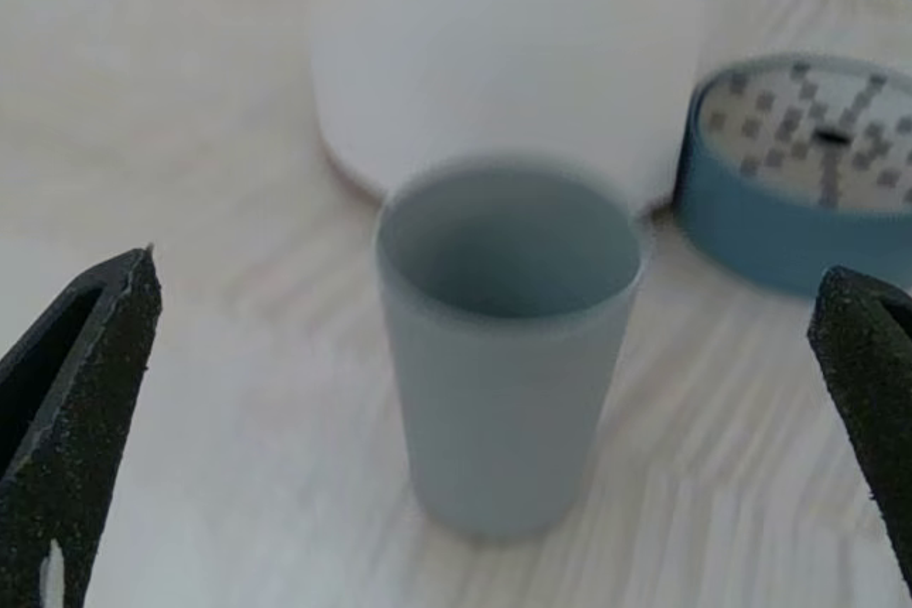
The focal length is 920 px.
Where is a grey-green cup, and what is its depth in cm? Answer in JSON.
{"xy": [505, 341], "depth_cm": 24.7}
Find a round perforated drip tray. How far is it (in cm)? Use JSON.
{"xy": [826, 168], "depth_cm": 40.0}
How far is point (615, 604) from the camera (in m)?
0.31
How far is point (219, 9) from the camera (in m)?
0.64
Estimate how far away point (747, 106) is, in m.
0.43
